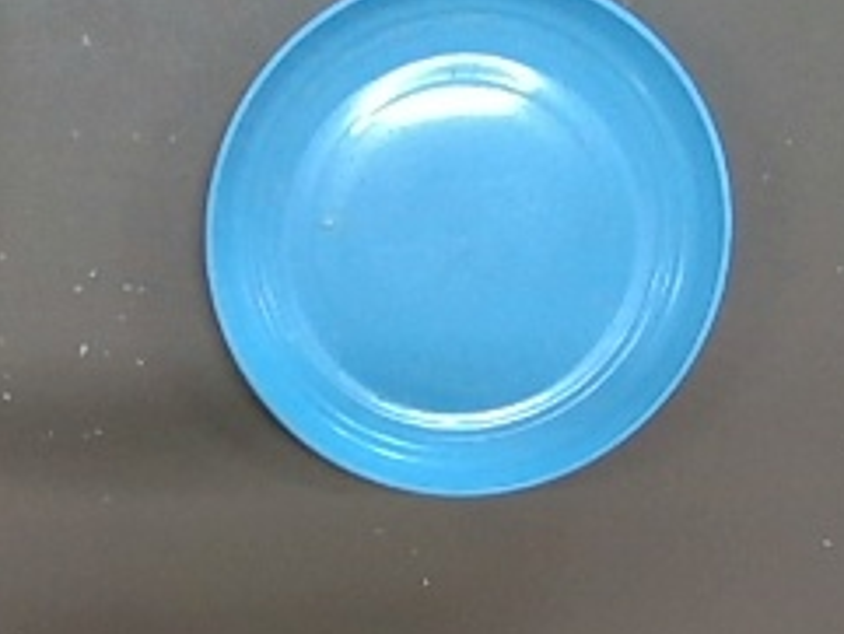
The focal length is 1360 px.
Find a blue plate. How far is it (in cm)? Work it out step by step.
Location: (467, 208)
Opposite edges: (208, 231), (730, 231)
Apparent size = 730 - 208 = 522 px
Actual size ~ 19.8 cm
Depth = focal length * actual size / apparent size = 1360 * 19.8 / 522 = 51.6 cm
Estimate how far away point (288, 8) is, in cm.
51.2
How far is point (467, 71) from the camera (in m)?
0.511
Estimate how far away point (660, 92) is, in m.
0.505
